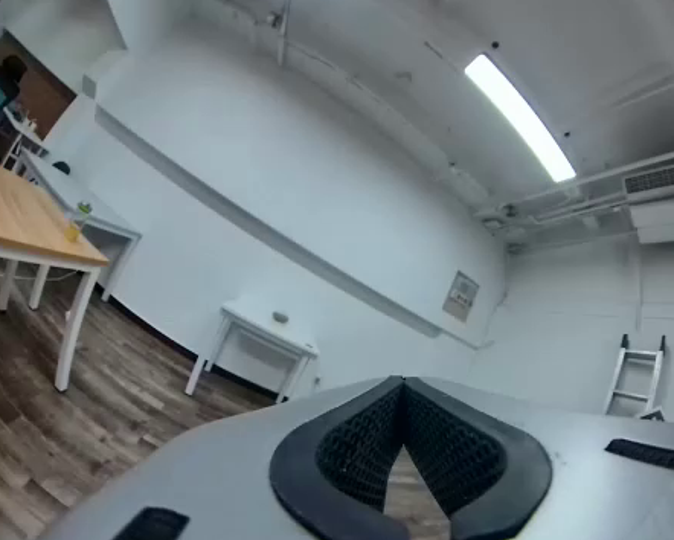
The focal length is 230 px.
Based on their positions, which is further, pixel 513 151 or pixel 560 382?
pixel 513 151

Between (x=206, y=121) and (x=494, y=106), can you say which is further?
(x=206, y=121)

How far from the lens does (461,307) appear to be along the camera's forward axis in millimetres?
2765

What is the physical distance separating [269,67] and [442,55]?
2.10 meters

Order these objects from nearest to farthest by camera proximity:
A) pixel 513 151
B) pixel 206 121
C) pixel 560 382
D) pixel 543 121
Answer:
1. pixel 543 121
2. pixel 560 382
3. pixel 513 151
4. pixel 206 121

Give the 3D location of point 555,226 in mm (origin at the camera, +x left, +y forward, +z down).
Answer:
(-3149, 2368, -659)

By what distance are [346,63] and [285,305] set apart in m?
2.82

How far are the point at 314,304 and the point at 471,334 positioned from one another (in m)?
2.17

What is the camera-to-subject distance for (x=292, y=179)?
242.1 centimetres

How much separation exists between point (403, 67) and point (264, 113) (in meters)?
1.61

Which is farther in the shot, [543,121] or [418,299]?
[418,299]

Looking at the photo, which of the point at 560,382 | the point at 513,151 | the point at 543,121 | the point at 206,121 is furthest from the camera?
the point at 206,121

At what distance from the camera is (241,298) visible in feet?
7.99

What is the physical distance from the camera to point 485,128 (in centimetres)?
193.6

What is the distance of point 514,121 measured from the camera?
124.4 centimetres

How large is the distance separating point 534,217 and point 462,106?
66.05 inches

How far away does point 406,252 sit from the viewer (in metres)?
2.65

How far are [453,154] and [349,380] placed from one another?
2.95 meters

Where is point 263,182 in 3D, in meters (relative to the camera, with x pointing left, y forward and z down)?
(0.793, 2.362, -0.897)

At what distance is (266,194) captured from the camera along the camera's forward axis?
236.5 centimetres

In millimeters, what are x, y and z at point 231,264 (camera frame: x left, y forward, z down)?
(1116, 2439, -53)

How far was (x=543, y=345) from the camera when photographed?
1936 millimetres

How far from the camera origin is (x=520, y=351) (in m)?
2.18
